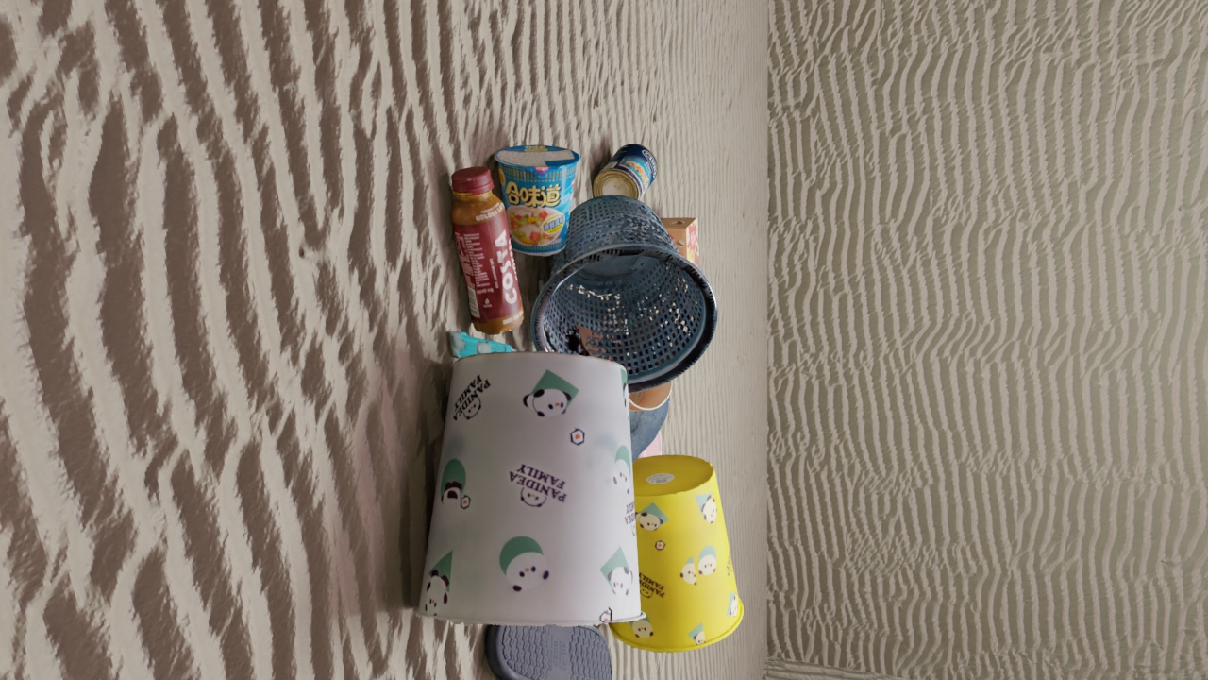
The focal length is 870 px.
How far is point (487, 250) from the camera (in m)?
0.887
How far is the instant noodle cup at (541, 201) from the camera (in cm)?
100.6
